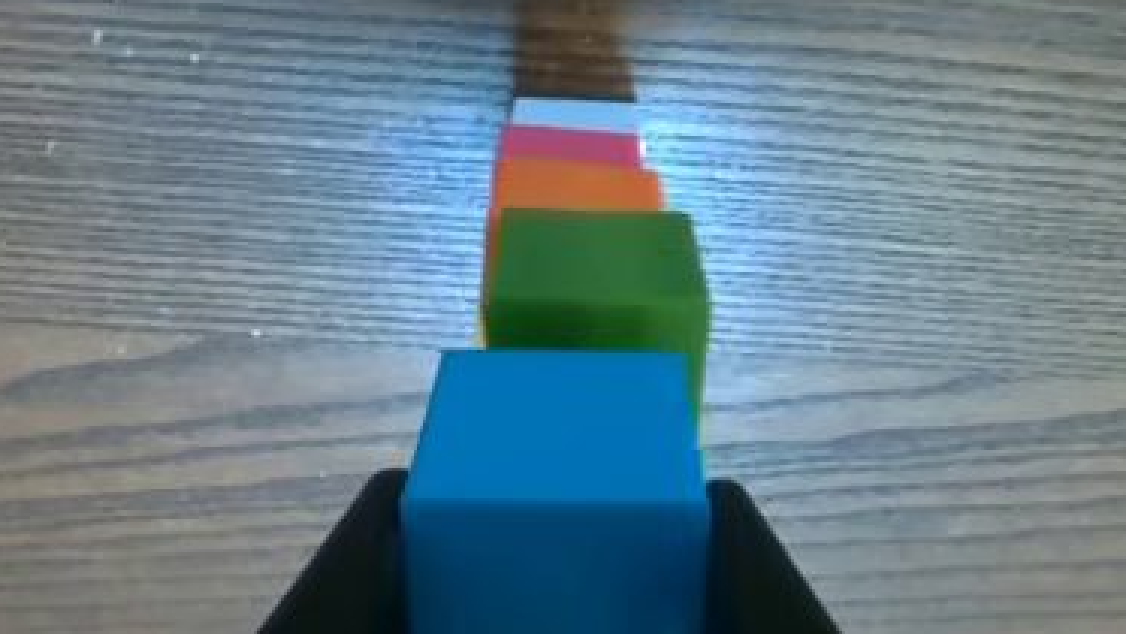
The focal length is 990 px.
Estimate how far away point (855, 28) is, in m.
0.200
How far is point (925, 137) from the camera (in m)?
0.209
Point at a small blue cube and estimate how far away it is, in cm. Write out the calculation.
Position in the image: (550, 502)
Opposite edges: (403, 540), (707, 540)
Apparent size = 707 - 403 = 304 px
Real size: about 2.5 cm
Depth = focal length * real size / apparent size = 990 * 2.5 / 304 = 8.1 cm
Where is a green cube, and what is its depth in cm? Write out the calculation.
Position in the image: (599, 285)
Opposite edges: (493, 274), (709, 315)
Apparent size = sqrt((709 - 493)^2 + (315 - 274)^2) = 220 px
Real size: about 2.6 cm
Depth = focal length * real size / apparent size = 990 * 2.6 / 220 = 11.7 cm
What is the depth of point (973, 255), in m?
0.219
